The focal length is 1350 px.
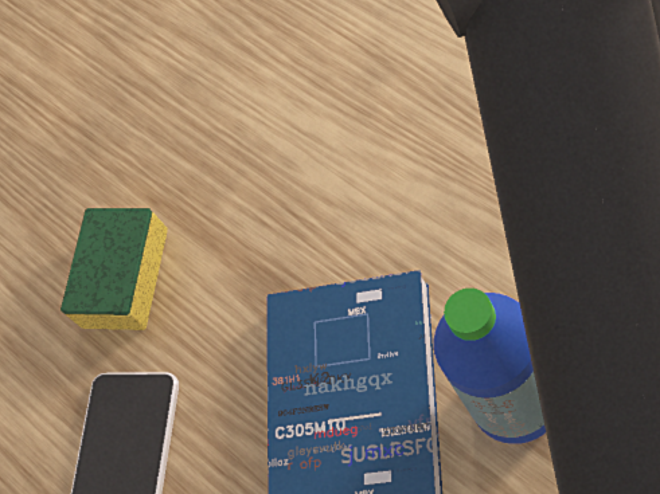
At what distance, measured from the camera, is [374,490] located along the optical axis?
0.949 meters

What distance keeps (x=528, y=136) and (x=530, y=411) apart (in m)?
0.455

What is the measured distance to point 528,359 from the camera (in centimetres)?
85.9

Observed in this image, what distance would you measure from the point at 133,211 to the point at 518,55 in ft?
2.156

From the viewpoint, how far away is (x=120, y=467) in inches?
40.80

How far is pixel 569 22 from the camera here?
1.569ft

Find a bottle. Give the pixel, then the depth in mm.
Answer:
(489, 364), 851 mm

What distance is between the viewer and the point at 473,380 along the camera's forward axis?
86.0 cm

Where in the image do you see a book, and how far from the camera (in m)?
(351,403), 0.983 m

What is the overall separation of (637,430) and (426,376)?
0.502 meters

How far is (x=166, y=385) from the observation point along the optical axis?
1.055 metres

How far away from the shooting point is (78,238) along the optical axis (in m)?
1.106

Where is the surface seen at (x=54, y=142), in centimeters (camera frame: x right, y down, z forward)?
(-24.6, -9.3, 120.8)

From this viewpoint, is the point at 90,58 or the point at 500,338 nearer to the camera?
the point at 500,338

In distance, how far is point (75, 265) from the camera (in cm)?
109.5

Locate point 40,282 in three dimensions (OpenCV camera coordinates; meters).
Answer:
(-0.244, 0.030, 1.145)

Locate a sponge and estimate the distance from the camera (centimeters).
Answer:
[114, 269], 108.2 centimeters

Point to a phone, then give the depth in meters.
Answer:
[120,471], 1.035 meters

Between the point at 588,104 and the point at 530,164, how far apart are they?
0.030 m
